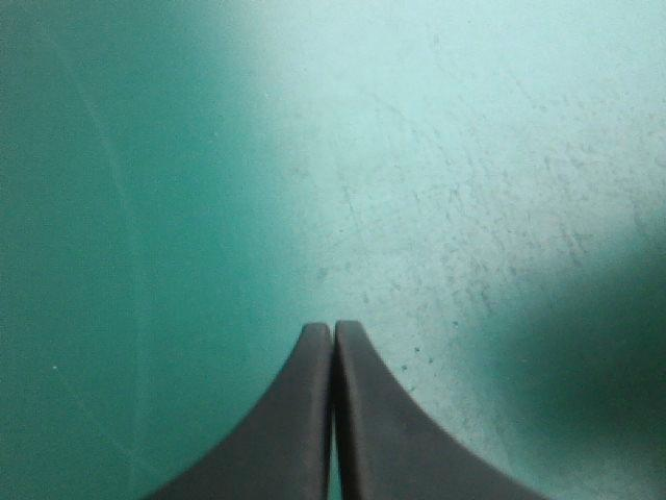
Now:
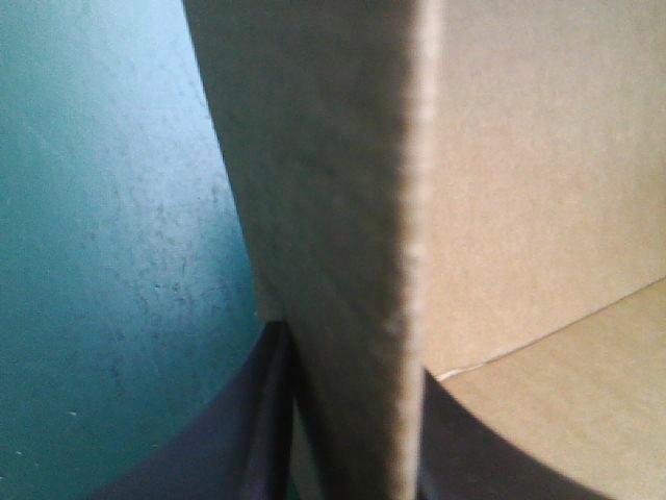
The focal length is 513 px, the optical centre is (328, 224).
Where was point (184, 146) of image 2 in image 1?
[540, 151]
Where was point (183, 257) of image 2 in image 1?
[550, 231]
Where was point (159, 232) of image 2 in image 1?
[529, 212]
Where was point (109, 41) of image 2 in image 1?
[478, 84]
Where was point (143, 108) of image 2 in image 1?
[506, 126]
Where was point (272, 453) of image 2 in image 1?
on the gripper
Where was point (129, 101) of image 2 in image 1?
[496, 121]
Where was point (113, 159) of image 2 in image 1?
[489, 160]
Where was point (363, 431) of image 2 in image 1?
on the gripper
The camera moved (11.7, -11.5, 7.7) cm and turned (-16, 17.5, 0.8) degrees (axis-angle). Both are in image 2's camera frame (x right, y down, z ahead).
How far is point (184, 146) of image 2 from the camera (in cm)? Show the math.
In image 1: (540, 151)
Lens distortion: small
Corrected for the turn = (540, 151) rotated by (16, -17.5, -0.8) degrees = (379, 4)
Shift in x = 379 - 184 = 195 px
Pixels from centre = 379 - 328 = 51 px
Depth = (focal length * move right - pixels from centre * move ahead) / shift = (513 * 11.7 - 51 * 7.7) / 195 = (6002.1 - 392.7) / 195 = 5609.4 / 195 = 28.8 cm
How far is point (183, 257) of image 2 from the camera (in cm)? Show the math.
In image 1: (550, 231)
Lens distortion: small
Corrected for the turn = (550, 231) rotated by (16, -17.5, -0.8) degrees = (384, 87)
Shift in x = 384 - 183 = 201 px
Pixels from centre = 384 - 328 = 56 px
Depth = (focal length * move right - pixels from centre * move ahead) / shift = (513 * 11.7 - 56 * 7.7) / 201 = (6002.1 - 431.2) / 201 = 5570.9 / 201 = 27.7 cm
